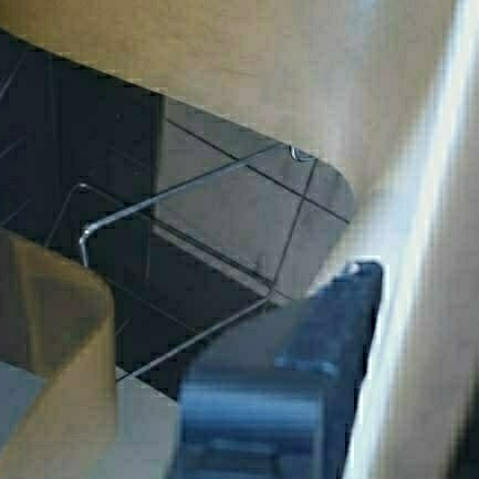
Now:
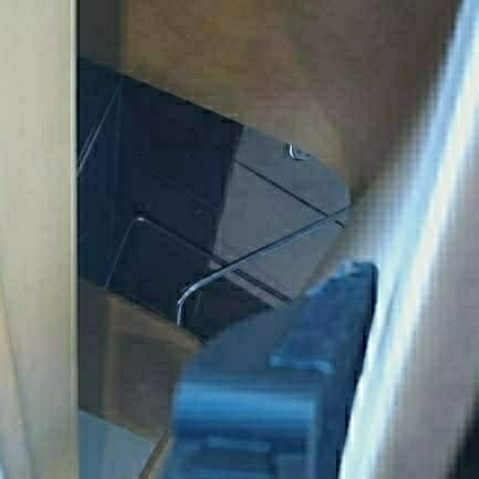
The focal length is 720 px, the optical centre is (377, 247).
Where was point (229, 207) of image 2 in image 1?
[165, 167]
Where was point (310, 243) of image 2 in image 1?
[245, 200]
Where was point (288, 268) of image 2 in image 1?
[228, 227]
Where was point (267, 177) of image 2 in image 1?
[196, 133]
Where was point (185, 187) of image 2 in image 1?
[121, 149]
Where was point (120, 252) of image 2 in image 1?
[69, 223]
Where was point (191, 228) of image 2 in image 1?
[133, 192]
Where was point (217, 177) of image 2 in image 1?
[149, 137]
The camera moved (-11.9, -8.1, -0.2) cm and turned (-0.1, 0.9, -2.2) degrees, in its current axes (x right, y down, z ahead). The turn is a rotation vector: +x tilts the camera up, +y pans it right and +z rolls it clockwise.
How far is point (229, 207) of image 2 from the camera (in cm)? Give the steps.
Match in image 1: (165, 167)
Lens distortion: small
Corrected for the turn = (165, 167) rotated by (0.1, -0.9, 2.2) degrees = (156, 157)
Parallax in x = 156 - 229 = -73 px
Pixels from centre = 156 - 377 = -221 px
Depth = (focal length * move right - pixels from centre * move ahead) / parallax = (720 * (-11.9) - (-221) * (-0.2)) / (-73) = (-8568 - 44.2) / (-73) = -8612.2 / (-73) = 118.0 cm
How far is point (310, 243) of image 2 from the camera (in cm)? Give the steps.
Match in image 1: (245, 200)
Lens distortion: small
Corrected for the turn = (245, 200) rotated by (0.1, -0.9, 2.2) degrees = (235, 193)
Parallax in x = 235 - 310 = -75 px
Pixels from centre = 235 - 377 = -142 px
Depth = (focal length * move right - pixels from centre * move ahead) / parallax = (720 * (-11.9) - (-142) * (-0.2)) / (-75) = (-8568 - 28.4) / (-75) = -8596.4 / (-75) = 114.6 cm
